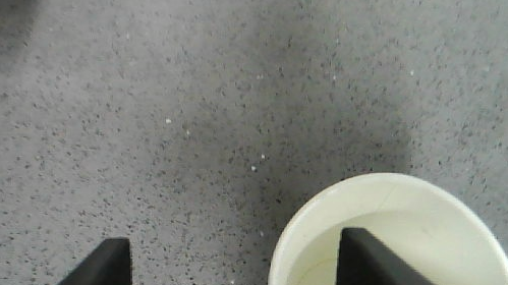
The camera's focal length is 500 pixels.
Laterally, the cup at [420, 221] lies away from the gripper tips by three inches right.
Only counting the approach direction, the cup at [420, 221] is forward of the fingertip plane by three inches.
